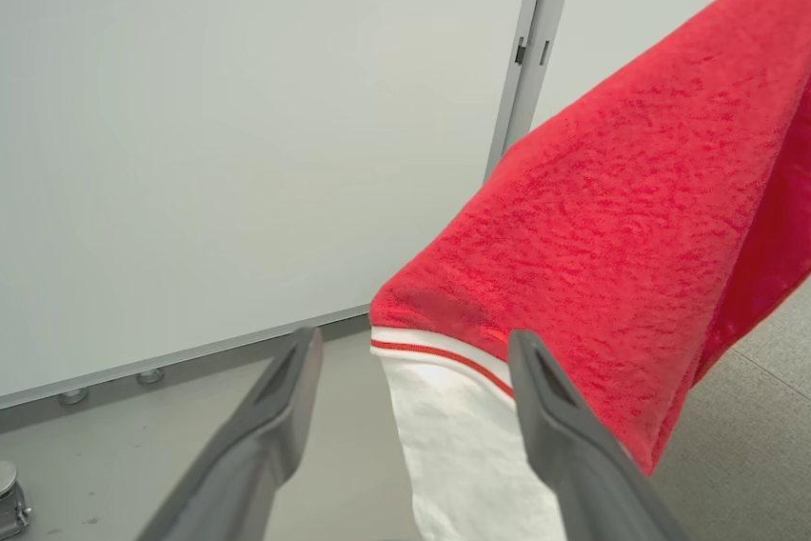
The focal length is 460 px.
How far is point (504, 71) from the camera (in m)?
0.689
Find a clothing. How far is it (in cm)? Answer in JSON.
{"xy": [661, 210], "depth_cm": 17.5}
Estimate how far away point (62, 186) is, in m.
0.467
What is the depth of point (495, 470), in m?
0.206
